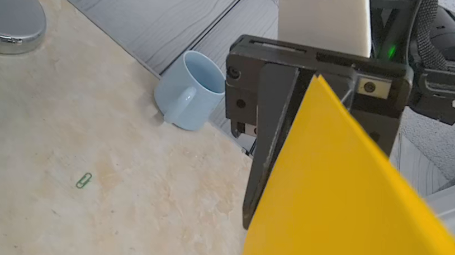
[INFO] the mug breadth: 9.3 centimeters
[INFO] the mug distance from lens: 57.6 centimeters
